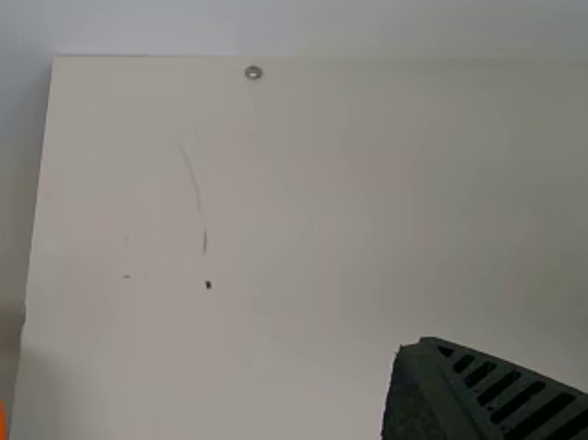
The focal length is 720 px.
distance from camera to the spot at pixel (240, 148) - 581 mm
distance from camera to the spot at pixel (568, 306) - 538 mm
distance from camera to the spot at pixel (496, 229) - 568 mm
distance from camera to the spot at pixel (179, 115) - 593 mm
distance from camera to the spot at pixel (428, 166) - 595 mm
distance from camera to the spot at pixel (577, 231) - 578 mm
